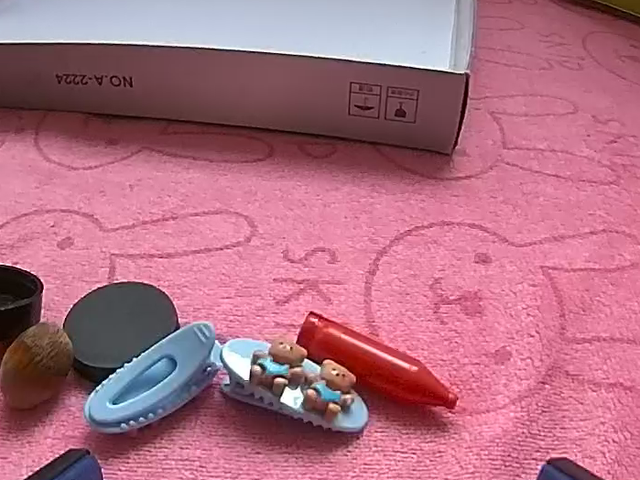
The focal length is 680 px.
If the black disc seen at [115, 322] were picked up and set down at the red crayon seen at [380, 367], which way would it have moved across the image: left or right? right
Someone wants to drag the red crayon to the plain blue hair clip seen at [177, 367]. Do they drag it right or left in the picture? left
The plain blue hair clip narrower than 3cm? yes
